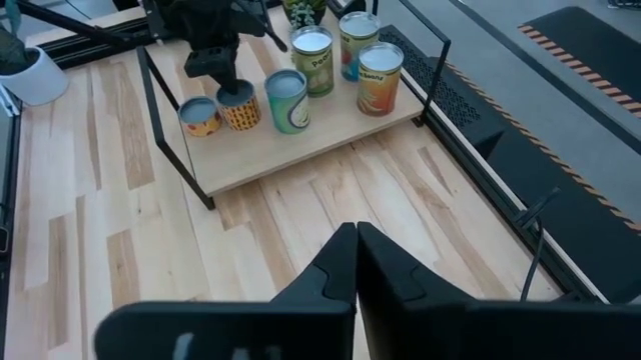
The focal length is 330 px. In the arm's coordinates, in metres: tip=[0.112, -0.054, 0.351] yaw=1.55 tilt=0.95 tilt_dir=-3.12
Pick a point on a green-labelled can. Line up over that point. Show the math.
Green-labelled can: at (285, 83)
Spot straight below the gripper: (350, 357)
Error right in the picture ≈ -0.087 m
Error up in the picture ≈ 0.370 m
Picture right, in the arm's axes = (cos(yaw), sin(yaw)) = (cos(1.55), sin(1.55)) = (0.021, 1.000)
Picture up, in the arm's axes = (-sin(yaw), cos(yaw)) = (-1.000, 0.021)
Move = error right × picture right + error up × picture up = -0.087 × (0.021, 1.000) + 0.370 × (-1.000, 0.021) = (-0.372, -0.079) m
New position = tip + move = (0.112, -0.054) + (-0.372, -0.079) = (-0.260, -0.133) m
Length of the move = √((-0.372)² + (-0.079)²) = 0.380 m
Lined up to begin with (within 0.02 m)? 0.380 ≥ 0.02, so no
